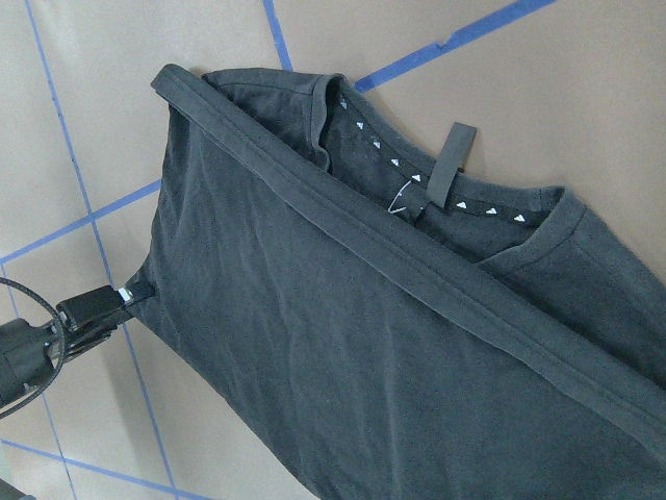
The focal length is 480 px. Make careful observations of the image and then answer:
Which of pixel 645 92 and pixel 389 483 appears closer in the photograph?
pixel 645 92

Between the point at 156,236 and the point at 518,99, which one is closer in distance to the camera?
the point at 518,99

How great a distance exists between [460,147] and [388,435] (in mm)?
236

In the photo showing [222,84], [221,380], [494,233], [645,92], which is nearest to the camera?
[645,92]

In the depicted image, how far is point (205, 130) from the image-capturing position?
0.448m

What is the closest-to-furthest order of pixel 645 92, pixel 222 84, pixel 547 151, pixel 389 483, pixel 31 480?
1. pixel 645 92
2. pixel 547 151
3. pixel 389 483
4. pixel 222 84
5. pixel 31 480

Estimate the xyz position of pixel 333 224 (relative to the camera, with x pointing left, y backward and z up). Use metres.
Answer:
(0.001, -0.365, 0.018)

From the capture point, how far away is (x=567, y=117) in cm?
27.6

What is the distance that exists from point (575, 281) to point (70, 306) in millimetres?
481

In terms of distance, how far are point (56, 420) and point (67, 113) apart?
57.2 cm

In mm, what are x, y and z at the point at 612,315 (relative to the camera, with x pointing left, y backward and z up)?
(-163, -282, -39)

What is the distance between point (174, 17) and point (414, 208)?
1.012 ft

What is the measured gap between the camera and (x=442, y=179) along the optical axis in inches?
12.61

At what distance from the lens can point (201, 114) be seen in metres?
0.445

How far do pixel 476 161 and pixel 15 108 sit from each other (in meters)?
0.707

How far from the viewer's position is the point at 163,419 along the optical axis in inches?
25.04

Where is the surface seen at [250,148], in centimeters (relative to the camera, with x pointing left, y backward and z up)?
(7.3, -41.6, 8.6)

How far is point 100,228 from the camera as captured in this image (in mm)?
632

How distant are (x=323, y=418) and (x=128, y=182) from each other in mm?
355

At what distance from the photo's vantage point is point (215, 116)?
444mm

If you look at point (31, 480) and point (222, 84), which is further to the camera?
point (31, 480)

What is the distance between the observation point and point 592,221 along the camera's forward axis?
277 millimetres

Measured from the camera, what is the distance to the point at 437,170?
32.2 cm
